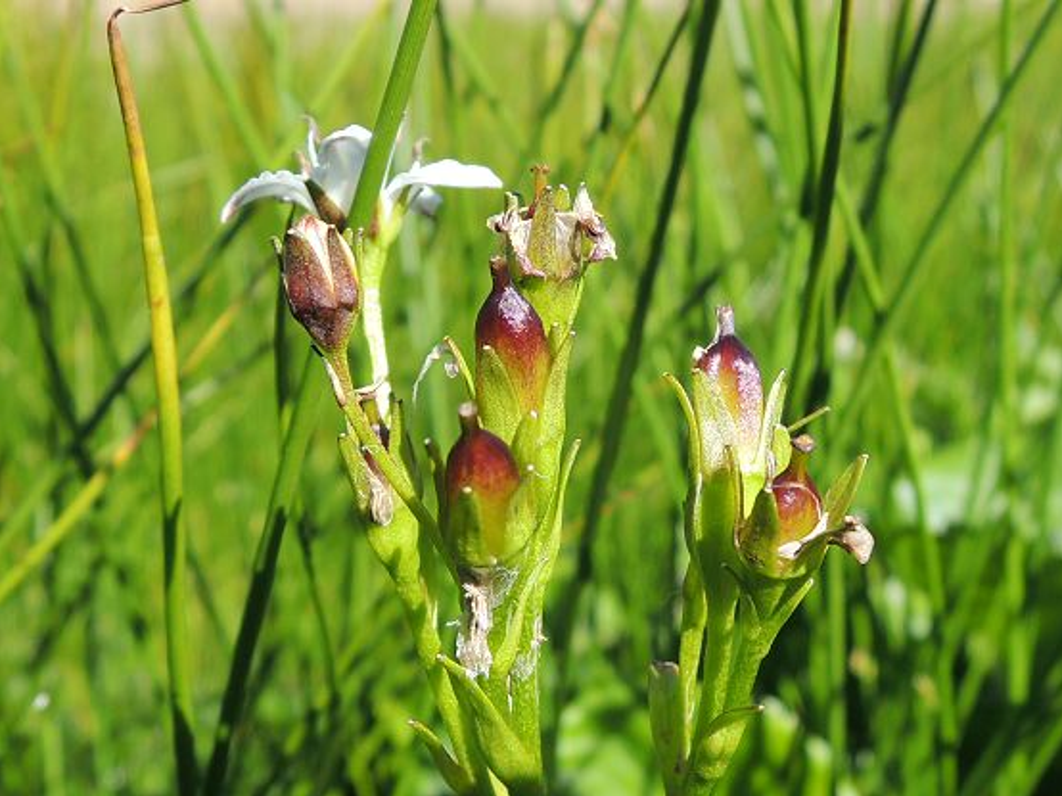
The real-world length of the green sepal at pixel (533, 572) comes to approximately 0.6 inches.
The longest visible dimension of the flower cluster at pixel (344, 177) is 0.8 inches.
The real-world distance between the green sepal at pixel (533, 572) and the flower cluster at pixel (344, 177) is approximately 1.3 inches.
